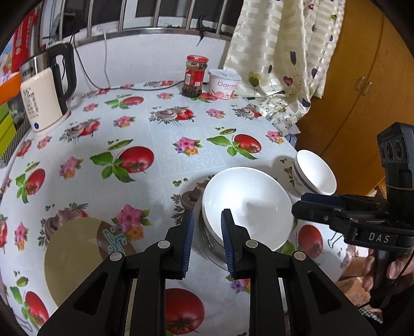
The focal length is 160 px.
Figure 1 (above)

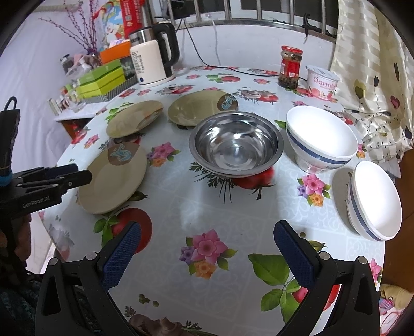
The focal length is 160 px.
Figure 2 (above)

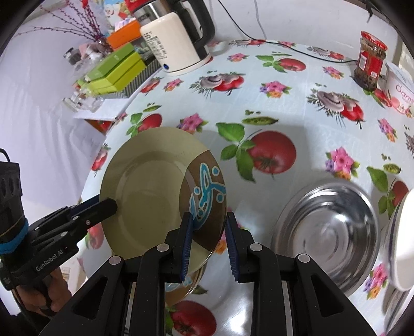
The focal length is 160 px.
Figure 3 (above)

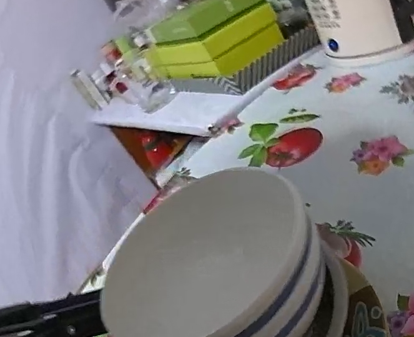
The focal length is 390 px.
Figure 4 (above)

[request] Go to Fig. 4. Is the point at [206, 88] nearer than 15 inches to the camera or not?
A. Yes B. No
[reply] B.
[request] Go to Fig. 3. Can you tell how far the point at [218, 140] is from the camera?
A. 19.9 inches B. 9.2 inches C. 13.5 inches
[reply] B.
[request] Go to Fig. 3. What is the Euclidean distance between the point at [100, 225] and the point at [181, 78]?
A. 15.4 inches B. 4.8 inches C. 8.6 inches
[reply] A.
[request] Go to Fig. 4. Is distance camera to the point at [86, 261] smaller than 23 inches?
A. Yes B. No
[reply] B.
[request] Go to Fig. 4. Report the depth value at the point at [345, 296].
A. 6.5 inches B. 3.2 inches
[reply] A.
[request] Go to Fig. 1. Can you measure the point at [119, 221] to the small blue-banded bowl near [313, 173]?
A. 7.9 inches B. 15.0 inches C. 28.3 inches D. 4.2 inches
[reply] B.
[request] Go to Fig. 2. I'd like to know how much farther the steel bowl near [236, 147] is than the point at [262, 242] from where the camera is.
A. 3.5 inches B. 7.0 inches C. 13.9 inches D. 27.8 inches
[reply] A.
